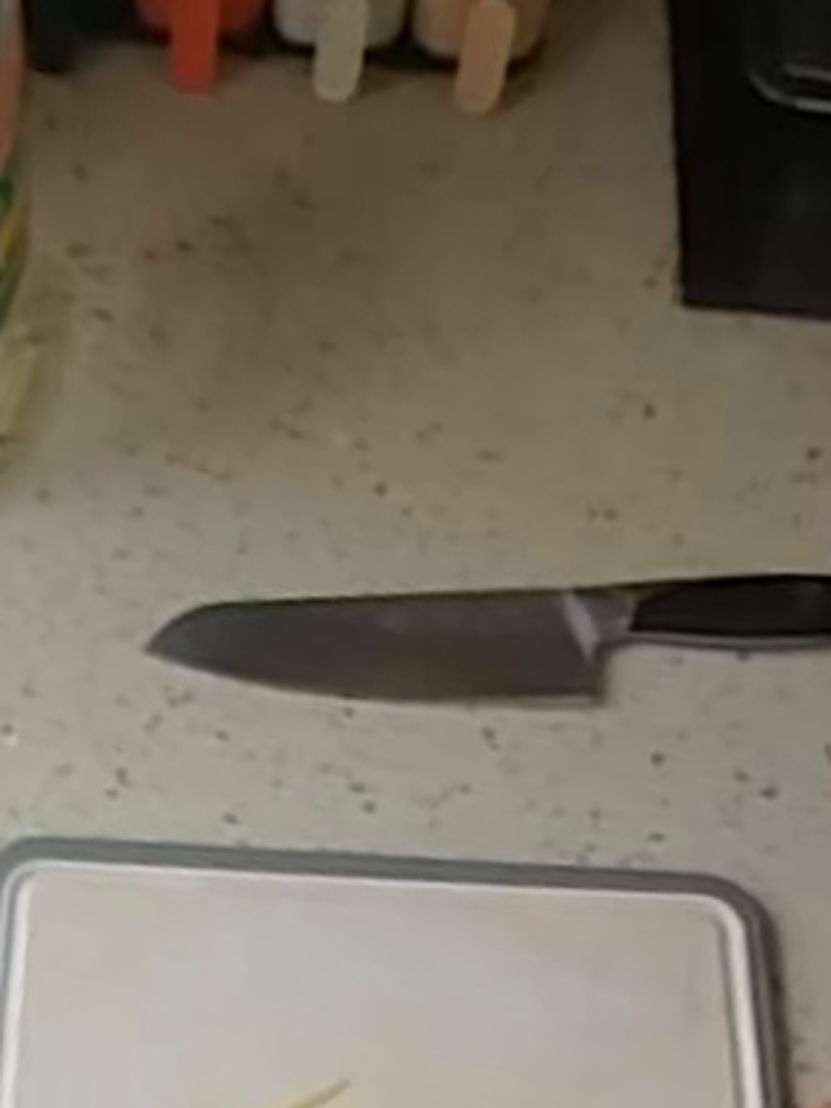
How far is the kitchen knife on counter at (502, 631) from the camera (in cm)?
73.5
